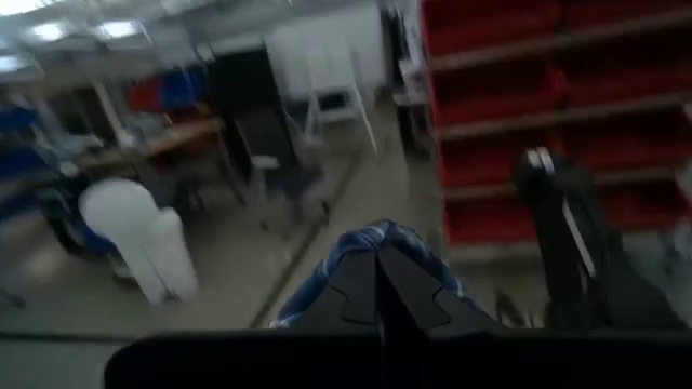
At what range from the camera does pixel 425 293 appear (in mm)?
72

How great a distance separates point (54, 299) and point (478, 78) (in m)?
3.88

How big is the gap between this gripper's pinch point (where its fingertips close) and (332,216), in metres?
3.44

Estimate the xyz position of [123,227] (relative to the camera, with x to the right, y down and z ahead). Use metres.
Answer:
(-1.639, 0.214, 2.530)

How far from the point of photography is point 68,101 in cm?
407.1

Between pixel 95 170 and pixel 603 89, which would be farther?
pixel 95 170

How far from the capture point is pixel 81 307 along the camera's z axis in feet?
9.44

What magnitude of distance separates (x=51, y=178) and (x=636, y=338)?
4.79m

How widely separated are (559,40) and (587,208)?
1.53 m

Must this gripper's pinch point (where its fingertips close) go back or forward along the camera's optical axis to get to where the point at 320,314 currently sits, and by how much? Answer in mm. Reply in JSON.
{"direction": "back", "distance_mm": 47}

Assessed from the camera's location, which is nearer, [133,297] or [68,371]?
[68,371]

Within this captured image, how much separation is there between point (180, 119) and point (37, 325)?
2.39 m

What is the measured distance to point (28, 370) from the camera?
7.446ft

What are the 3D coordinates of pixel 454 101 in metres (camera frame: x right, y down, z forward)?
(0.597, -0.547, 1.967)

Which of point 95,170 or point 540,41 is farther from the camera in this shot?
point 95,170

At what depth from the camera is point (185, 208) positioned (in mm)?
4287

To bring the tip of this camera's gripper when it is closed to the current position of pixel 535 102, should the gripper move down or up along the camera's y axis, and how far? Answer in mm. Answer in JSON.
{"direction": "up", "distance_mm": 519}

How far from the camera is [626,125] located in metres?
1.75

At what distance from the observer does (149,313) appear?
2.59 metres

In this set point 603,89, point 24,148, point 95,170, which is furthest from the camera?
point 24,148

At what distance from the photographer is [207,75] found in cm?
390.5

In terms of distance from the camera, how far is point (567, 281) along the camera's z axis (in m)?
0.53

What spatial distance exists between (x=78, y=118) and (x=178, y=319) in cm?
320.9

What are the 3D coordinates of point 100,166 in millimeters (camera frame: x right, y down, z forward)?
(-2499, -313, 3483)

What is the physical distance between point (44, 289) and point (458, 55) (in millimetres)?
4130

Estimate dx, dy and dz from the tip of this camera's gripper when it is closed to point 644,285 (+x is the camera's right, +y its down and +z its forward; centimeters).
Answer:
(34.7, 8.7, 30.8)

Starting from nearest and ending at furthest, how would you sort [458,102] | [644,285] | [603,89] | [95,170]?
1. [644,285]
2. [603,89]
3. [458,102]
4. [95,170]
